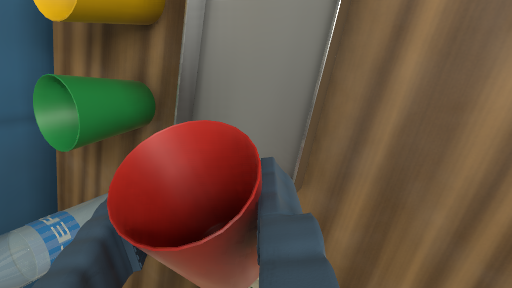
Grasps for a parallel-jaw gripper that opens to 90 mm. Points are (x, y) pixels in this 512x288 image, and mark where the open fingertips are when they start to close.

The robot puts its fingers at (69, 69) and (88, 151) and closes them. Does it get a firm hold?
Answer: Yes

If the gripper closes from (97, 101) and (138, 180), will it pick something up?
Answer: No

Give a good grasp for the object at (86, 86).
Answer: [[75, 65], [95, 152]]

